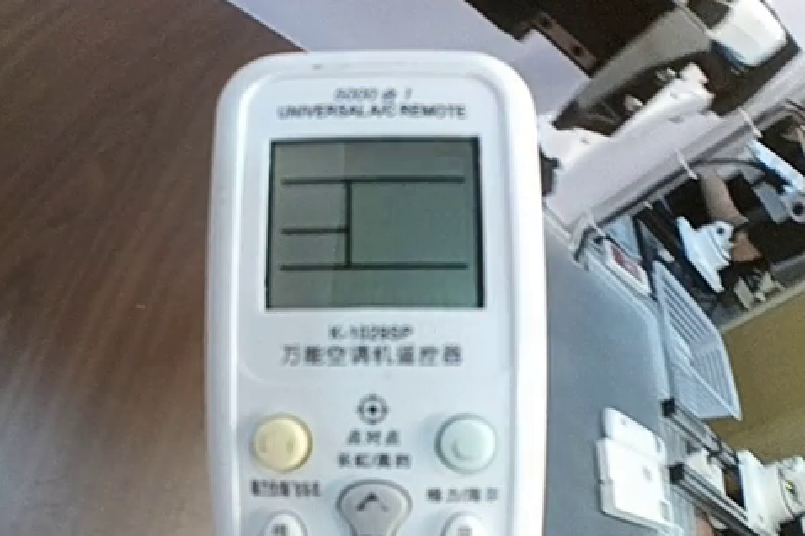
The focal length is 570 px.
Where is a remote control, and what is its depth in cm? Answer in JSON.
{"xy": [378, 358], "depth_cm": 7.4}
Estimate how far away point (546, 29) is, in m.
0.221
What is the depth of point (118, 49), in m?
0.452
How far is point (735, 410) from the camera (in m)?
1.062
